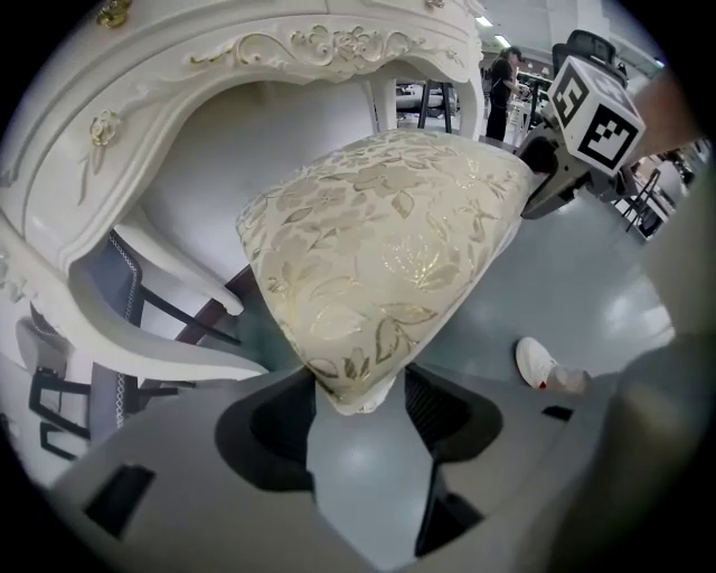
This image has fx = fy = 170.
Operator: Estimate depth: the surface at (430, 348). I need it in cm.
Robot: roughly 37.9 centimeters
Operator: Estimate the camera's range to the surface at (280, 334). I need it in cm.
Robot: roughly 47.6 centimeters
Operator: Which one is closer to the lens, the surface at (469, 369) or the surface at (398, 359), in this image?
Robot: the surface at (398, 359)
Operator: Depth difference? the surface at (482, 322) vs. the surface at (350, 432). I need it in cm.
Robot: roughly 5.7 centimeters
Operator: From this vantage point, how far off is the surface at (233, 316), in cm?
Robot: roughly 60.2 centimeters
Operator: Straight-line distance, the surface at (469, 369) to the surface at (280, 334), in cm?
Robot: roughly 52.3 centimeters
